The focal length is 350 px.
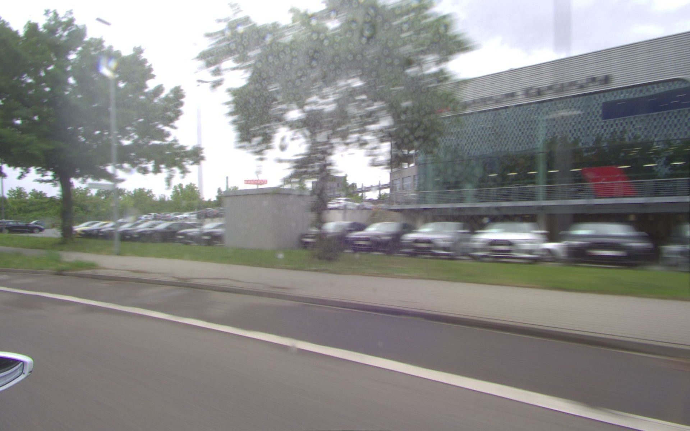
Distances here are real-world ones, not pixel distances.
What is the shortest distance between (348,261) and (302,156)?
3.71 meters

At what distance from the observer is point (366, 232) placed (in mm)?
14169

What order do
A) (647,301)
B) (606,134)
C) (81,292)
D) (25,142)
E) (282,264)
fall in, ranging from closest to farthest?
(647,301), (81,292), (282,264), (25,142), (606,134)

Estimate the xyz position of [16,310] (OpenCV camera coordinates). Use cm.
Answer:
(-599, 155, 643)

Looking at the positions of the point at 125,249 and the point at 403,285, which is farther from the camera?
the point at 125,249

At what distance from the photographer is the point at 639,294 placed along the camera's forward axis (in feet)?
20.8

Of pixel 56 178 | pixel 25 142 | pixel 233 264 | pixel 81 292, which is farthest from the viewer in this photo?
pixel 56 178

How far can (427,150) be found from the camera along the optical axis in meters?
10.7

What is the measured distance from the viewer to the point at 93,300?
23.8 ft

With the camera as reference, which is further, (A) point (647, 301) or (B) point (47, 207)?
(B) point (47, 207)

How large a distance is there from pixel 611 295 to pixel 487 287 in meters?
2.11

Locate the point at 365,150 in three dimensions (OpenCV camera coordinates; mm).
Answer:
(718, -2451, 12518)

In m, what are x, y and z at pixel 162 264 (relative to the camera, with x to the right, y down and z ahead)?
(-6.28, 1.41, 12.09)

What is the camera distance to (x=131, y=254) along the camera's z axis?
15719 mm

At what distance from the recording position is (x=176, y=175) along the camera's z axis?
77.7ft

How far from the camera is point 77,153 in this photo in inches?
743

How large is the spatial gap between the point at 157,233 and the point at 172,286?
1697 centimetres

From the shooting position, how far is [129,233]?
80.5 feet

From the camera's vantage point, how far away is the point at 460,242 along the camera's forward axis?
12942mm

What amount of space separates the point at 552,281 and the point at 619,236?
4.37m

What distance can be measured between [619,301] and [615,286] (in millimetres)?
786

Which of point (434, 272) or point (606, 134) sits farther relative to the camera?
point (606, 134)

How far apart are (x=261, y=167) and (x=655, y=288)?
1088 cm
